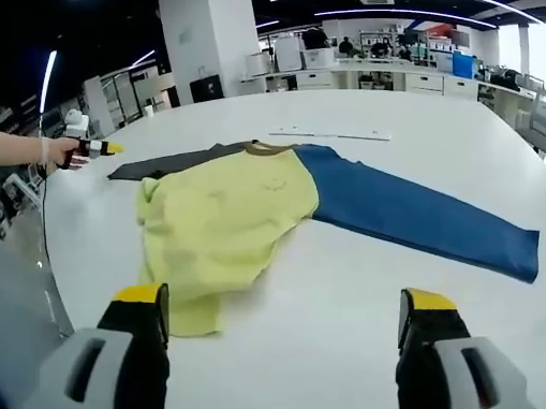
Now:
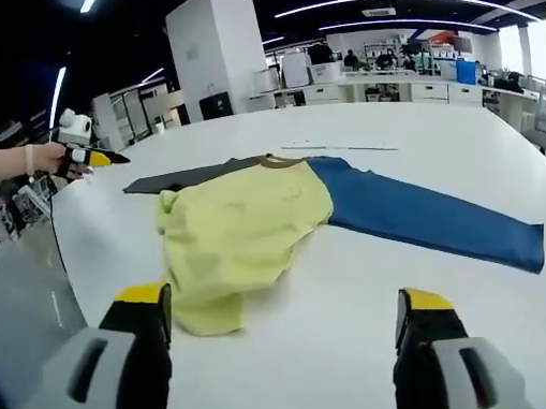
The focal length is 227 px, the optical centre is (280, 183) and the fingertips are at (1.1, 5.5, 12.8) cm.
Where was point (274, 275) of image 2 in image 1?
[253, 274]
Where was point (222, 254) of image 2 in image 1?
[199, 249]
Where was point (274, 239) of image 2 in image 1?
[254, 234]
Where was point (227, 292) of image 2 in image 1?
[204, 292]
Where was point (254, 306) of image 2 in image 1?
[229, 306]
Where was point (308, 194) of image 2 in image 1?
[293, 185]
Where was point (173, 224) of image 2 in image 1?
[153, 216]
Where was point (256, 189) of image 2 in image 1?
[240, 178]
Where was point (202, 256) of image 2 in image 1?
[179, 250]
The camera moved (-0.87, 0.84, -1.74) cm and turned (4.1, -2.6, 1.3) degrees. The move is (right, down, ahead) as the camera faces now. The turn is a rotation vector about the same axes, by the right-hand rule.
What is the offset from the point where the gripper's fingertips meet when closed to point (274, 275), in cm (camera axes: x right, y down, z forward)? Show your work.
Match in image 1: (253, 274)
Lens distortion: small
Without the rotation = (253, 274) rotated by (-4.1, 2.6, -1.3) degrees = (265, 294)
Parallax in y = 294 − 275 = 19 px
Pixels from centre = 294 − 183 = 111 px
Depth = (focal length × move down − pixels from centre × move ahead) ÷ parallax = (227 × 0.84 − 111 × (-1.74)) ÷ 19 = (190.68 − (-193.14)) ÷ 19 = 383.82 ÷ 19 = 20.2 cm
Right of the camera ≈ -0.6 cm
Down from the camera ≈ 8.6 cm
Offset = (right, down, depth) − fingertips = (-0.6, 8.6, 20.2) − (1.1, 5.5, 12.8) = (-1.7, 3.1, 7.4) cm
Between the fingers? no
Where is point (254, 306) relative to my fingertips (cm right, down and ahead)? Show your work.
Match in image 1: (229, 306)
Lens distortion: noticeable, but triangulation still works here
Without the rotation = (229, 306) rotated by (-4.1, 2.6, -1.3) degrees = (241, 328)
Parallax in y = 328 − 306 = 22 px
Pixels from centre = 328 − 183 = 145 px
Depth = (focal length × move down − pixels from centre × move ahead) ÷ parallax = (227 × 0.84 − 145 × (-1.74)) ÷ 22 = (190.68 − (-252.3)) ÷ 22 = 442.98 ÷ 22 = 20.1 cm
Right of the camera ≈ -2.6 cm
Down from the camera ≈ 12.2 cm
Offset = (right, down, depth) − fingertips = (-2.6, 12.2, 20.1) − (1.1, 5.5, 12.8) = (-3.7, 6.7, 7.3) cm
Between the fingers? no
